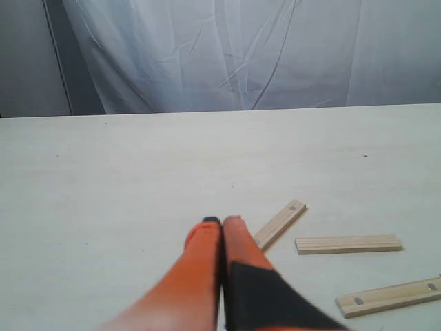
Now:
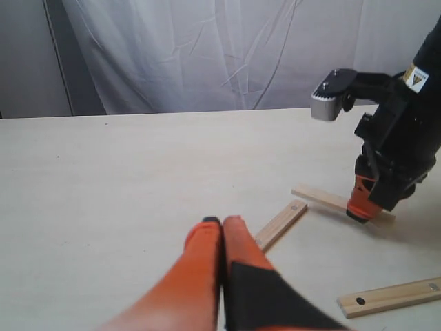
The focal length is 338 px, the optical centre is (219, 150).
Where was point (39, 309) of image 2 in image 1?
[38, 309]
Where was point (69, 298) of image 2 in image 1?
[68, 298]
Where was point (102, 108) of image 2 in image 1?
[101, 108]
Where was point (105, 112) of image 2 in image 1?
[105, 112]
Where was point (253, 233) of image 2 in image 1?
[253, 233]
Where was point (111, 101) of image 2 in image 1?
[110, 100]
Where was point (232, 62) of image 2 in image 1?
[231, 62]
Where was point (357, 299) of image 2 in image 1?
[356, 299]
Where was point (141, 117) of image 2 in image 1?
[140, 117]
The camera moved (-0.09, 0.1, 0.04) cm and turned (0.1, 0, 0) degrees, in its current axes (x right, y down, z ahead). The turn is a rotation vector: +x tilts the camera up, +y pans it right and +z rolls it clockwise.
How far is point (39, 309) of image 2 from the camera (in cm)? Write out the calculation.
Match in image 1: (38, 309)
Lens distortion: small
Corrected for the turn = (38, 309) rotated by (-0.1, 0, 0) degrees = (38, 310)
Parallax in x = 38 - 39 = -1 px, too small to triangulate
Depth ≈ 31.5 cm
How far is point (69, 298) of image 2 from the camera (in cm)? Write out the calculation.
Match in image 1: (68, 298)
Lens distortion: small
Corrected for the turn = (68, 298) rotated by (-0.1, 0, 0) degrees = (68, 299)
Parallax in x = 68 - 69 = -1 px, too small to triangulate
Depth ≈ 32.5 cm
